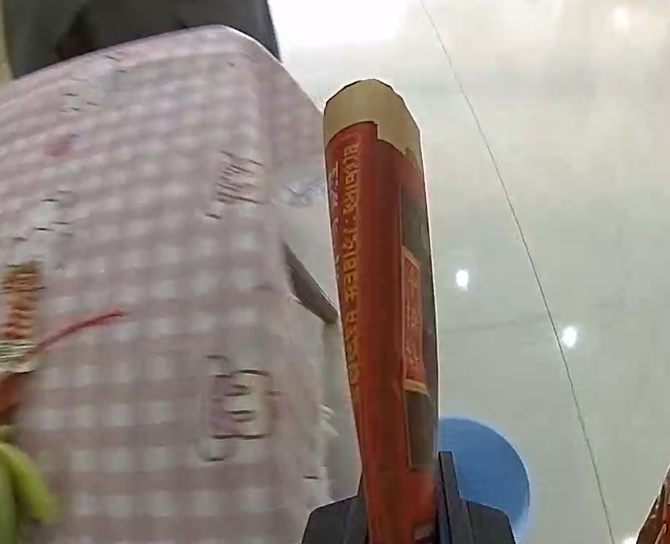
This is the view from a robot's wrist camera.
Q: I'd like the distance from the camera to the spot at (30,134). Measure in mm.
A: The range from the camera to the spot at (30,134) is 370 millimetres.
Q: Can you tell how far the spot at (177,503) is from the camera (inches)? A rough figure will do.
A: The spot at (177,503) has a depth from the camera of 9 inches.
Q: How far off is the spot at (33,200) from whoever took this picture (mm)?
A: From the viewpoint of this photo, the spot at (33,200) is 329 millimetres away.
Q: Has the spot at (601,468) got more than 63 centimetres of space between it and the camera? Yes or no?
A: Yes
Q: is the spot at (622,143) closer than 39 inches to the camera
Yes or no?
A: No
